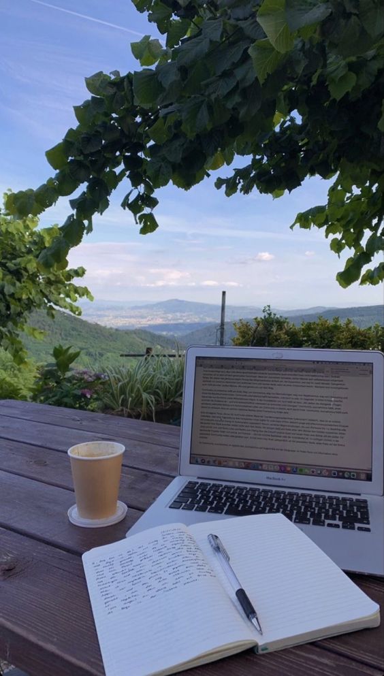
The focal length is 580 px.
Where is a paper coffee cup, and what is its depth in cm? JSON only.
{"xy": [96, 478], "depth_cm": 75.3}
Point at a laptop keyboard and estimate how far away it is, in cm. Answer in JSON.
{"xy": [275, 503], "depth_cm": 79.2}
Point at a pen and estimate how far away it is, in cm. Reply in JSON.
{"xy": [234, 581], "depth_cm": 60.3}
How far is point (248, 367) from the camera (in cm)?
89.4
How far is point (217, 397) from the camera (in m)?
0.895
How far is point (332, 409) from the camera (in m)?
0.840
